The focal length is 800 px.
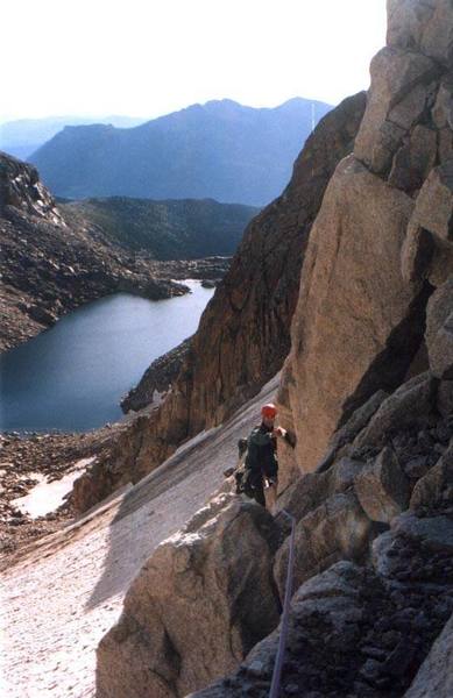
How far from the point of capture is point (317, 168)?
2686cm

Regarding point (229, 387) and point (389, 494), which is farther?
point (229, 387)

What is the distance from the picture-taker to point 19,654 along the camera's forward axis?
15945mm

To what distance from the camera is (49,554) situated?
23.1 m

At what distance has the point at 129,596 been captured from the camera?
10.2 metres

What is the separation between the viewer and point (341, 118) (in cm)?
2600

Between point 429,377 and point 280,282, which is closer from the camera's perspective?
point 429,377

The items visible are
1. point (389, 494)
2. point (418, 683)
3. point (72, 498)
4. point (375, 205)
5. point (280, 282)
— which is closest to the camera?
point (418, 683)

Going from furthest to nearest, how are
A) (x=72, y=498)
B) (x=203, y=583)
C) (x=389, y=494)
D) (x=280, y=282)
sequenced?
1. (x=72, y=498)
2. (x=280, y=282)
3. (x=203, y=583)
4. (x=389, y=494)

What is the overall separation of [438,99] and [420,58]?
2.59 ft

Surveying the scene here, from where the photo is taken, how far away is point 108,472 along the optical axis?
1213 inches

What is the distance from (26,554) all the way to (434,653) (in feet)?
75.0

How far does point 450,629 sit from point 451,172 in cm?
569

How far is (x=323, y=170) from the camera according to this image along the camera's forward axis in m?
26.6

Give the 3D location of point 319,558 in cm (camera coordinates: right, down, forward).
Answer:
(91, 206, 781)

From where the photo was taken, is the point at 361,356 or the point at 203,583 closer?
the point at 203,583

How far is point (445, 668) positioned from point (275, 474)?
304 inches

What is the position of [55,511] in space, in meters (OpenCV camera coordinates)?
(-7.29, 6.91, 34.00)

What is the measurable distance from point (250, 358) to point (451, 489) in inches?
871

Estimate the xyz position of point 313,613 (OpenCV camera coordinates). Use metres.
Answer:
(0.62, 1.89, 5.70)

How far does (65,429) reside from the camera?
180ft

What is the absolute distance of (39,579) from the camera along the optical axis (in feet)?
68.0

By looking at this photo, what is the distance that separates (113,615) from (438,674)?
1141cm
